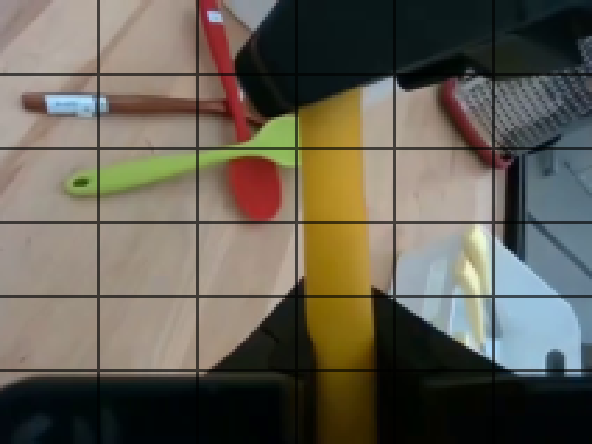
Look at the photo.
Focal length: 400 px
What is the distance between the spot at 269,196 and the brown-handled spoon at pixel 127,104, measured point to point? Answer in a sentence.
It's about 12.6 centimeters.
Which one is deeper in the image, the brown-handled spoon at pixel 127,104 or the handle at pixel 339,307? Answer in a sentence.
The brown-handled spoon sits farther back.
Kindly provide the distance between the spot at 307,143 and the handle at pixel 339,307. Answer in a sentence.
It comes to 3.2 centimeters.
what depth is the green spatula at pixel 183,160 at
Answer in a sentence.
It's roughly 28.8 centimeters from the lens.
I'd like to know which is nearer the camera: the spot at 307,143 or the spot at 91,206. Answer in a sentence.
The spot at 307,143 is closer to the camera.
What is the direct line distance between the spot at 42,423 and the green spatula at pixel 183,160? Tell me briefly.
About 26.6 centimeters apart.
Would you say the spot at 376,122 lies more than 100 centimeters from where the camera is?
No
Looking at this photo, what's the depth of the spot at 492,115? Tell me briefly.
Somewhere near 51.1 centimeters.
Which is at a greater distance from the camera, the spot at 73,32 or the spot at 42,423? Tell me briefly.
The spot at 73,32, I'd say.
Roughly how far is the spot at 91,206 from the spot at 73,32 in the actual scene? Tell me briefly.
About 13.2 centimeters apart.
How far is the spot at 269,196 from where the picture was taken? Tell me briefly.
Maybe 32.8 centimeters.
